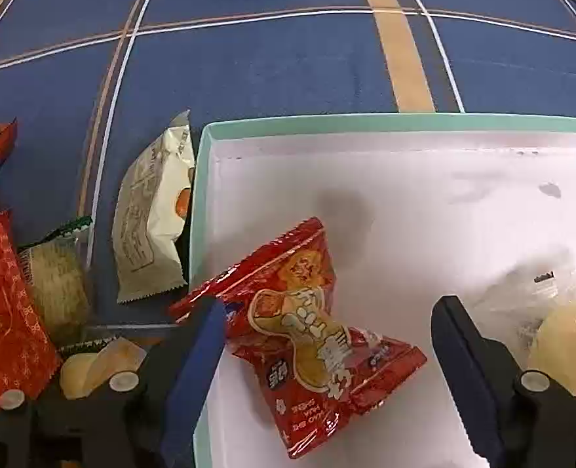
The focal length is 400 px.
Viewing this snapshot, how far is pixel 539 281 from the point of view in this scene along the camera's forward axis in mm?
184

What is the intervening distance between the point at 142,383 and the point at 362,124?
179 mm

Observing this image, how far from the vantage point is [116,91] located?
10.16 inches

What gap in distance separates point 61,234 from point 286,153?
139 millimetres

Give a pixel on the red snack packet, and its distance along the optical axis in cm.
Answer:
[312, 340], 15.7 cm

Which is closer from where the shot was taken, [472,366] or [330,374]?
[472,366]

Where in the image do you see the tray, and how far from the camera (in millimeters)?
(394, 125), 215 millimeters

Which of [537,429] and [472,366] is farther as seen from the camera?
[472,366]

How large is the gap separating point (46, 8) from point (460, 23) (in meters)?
0.408

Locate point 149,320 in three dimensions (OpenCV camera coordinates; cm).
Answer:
(-7.2, 4.5, 19.8)

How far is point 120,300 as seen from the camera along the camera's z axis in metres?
0.201

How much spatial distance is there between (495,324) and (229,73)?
0.757 ft

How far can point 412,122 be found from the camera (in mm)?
214

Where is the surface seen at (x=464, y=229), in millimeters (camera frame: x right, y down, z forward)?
(98, -1, 211)

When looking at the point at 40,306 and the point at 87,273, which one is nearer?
the point at 40,306

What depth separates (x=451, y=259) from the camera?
204 millimetres

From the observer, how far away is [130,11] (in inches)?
11.76

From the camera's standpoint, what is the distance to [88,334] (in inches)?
7.55

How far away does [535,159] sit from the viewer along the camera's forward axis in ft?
0.752
